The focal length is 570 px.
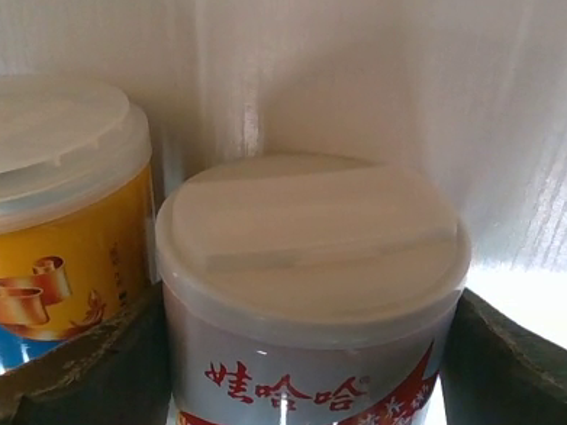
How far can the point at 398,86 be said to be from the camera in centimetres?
13.5

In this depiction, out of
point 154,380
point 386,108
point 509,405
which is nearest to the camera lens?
point 509,405

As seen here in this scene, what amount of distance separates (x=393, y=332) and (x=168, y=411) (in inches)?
2.35

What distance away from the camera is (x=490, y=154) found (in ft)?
0.448

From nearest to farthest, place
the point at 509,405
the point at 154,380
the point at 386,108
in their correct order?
the point at 509,405
the point at 154,380
the point at 386,108

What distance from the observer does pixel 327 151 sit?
0.147 m

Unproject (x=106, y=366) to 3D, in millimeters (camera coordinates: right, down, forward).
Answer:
(-28, 25, 92)

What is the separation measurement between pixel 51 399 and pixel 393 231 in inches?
2.57

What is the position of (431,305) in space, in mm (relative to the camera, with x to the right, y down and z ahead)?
(27, 17, 100)

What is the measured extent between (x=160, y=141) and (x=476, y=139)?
3.31 inches

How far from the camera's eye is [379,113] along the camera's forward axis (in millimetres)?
139

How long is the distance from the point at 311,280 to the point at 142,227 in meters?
0.049

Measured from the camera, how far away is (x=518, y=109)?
0.425 feet

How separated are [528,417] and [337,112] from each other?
8.6cm

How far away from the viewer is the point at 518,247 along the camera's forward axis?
0.146 metres

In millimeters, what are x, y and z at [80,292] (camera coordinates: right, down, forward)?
(-42, 17, 121)

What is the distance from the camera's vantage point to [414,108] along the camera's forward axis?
13.6 cm

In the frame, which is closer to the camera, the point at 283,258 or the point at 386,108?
the point at 283,258

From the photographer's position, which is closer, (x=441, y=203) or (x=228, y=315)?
(x=228, y=315)

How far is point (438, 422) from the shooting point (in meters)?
0.184

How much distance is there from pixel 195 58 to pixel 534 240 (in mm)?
99

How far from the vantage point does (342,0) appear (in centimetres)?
12.9

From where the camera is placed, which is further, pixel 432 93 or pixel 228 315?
pixel 432 93
